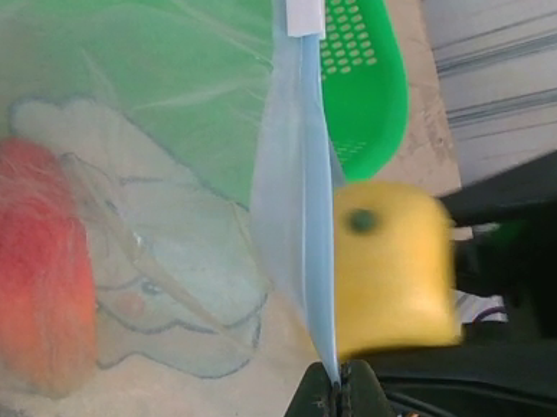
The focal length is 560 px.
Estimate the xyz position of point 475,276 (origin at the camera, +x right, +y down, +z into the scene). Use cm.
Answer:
(7.1, 2.5, 19.7)

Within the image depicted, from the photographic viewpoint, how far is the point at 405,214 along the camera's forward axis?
5.90 inches

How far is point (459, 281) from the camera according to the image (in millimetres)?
200

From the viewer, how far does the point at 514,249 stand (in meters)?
0.185

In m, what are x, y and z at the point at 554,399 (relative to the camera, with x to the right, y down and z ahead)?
(0.069, 0.048, 0.135)

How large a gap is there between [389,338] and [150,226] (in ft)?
0.570

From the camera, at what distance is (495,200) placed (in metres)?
0.166

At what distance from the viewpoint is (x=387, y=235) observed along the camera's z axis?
147mm

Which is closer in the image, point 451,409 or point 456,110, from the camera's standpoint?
point 451,409

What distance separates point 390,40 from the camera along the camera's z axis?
0.444 metres

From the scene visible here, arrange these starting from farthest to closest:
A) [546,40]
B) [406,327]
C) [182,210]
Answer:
[546,40], [182,210], [406,327]

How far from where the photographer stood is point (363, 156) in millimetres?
418

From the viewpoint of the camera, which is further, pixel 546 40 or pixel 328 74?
pixel 546 40

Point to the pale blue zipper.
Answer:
[313,213]

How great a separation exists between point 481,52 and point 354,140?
0.408 metres

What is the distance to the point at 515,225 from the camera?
17.6 centimetres

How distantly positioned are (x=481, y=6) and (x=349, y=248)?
69.6 centimetres

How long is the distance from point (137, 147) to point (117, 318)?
8.8 cm
